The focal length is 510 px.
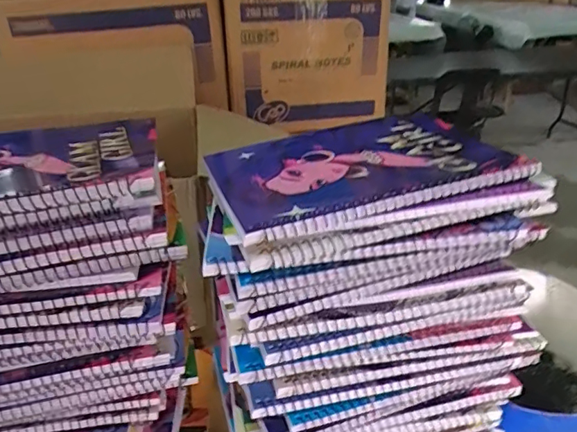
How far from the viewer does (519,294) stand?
34.6 cm

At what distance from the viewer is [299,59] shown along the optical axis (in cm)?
117.1

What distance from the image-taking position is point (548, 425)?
515 mm

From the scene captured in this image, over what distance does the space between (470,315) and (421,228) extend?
0.085 metres

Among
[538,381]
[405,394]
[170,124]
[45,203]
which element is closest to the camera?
[45,203]

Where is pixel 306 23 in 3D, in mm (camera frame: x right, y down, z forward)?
(41, -430, 1144)

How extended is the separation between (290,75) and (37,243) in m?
0.953

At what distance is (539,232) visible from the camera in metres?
0.320

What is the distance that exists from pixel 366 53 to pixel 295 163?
2.963ft

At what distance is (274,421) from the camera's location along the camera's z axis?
1.172 ft

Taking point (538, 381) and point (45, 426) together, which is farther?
point (538, 381)

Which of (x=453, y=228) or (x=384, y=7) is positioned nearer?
(x=453, y=228)

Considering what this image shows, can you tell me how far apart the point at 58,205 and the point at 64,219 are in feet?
0.049

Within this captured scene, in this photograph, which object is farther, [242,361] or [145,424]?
[145,424]

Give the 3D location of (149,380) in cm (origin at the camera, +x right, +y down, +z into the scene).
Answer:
(-10.0, 11.8, 36.7)

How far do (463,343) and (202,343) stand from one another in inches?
11.71

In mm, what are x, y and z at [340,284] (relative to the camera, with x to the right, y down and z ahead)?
(31, 42, 312)

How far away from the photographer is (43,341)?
0.325 metres

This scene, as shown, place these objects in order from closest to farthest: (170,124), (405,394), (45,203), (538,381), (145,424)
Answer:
1. (45,203)
2. (405,394)
3. (145,424)
4. (538,381)
5. (170,124)

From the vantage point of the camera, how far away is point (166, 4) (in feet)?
3.389

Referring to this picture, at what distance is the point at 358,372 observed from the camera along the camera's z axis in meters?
0.343

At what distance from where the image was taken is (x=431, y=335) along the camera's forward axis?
1.122ft

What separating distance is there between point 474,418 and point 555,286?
38.0 centimetres
